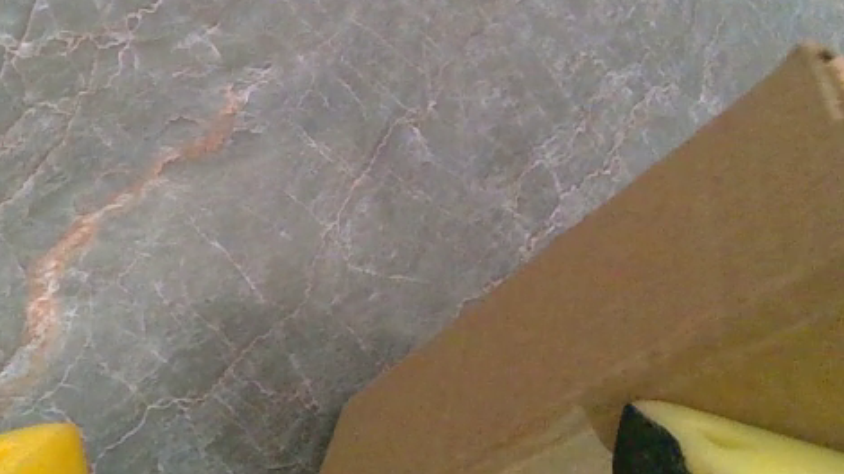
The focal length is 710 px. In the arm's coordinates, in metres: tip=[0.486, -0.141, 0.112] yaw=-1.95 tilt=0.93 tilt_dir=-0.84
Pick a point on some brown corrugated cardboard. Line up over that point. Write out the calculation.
Brown corrugated cardboard: at (740, 288)
Where the gripper would land: (151, 438)
Offset right in the picture ≈ 0.031 m
Offset up in the picture ≈ 0.016 m
Picture right, in the arm's axes = (cos(yaw), sin(yaw)) = (cos(-1.95), sin(-1.95)) = (-0.370, -0.929)
Picture up, in the arm's axes = (-sin(yaw), cos(yaw)) = (0.929, -0.370)
Move = offset right × picture right + offset up × picture up = 0.031 × (-0.370, -0.929) + 0.016 × (0.929, -0.370) = (0.003, -0.035) m
New position = tip + move = (0.486, -0.141) + (0.003, -0.035) = (0.489, -0.176) m
Distance to move = √(0.003² + (-0.035)²) = 0.035 m
Lined up already (within 0.02 m)? 0.035 ≥ 0.02, so no
